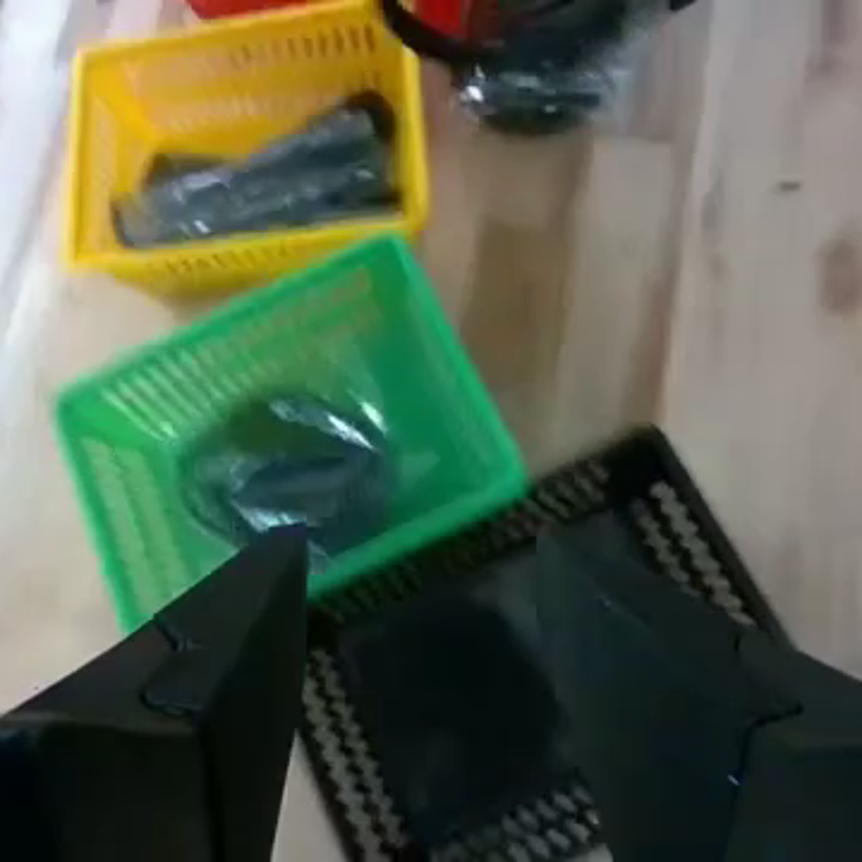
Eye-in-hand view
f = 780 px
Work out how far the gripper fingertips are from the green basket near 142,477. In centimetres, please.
24.1 centimetres.

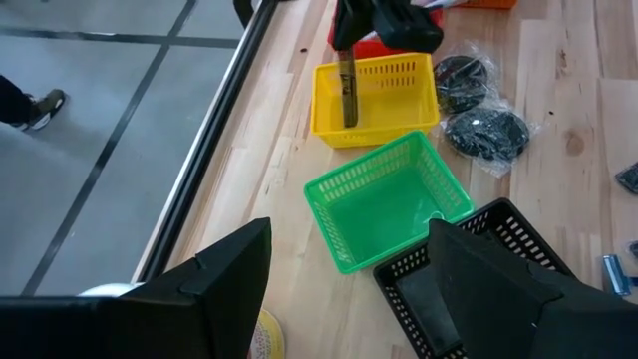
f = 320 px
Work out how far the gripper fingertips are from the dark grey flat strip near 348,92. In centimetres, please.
31.5 centimetres.

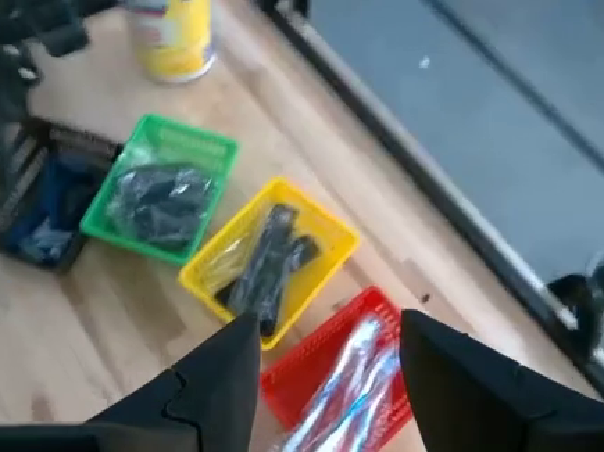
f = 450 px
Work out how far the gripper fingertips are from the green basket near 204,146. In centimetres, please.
42.7 centimetres.

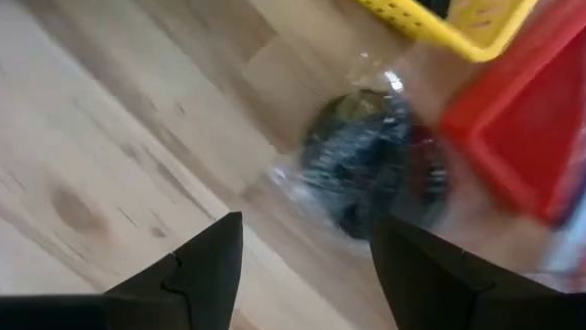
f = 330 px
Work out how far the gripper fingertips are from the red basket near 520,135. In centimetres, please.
15.6 centimetres.

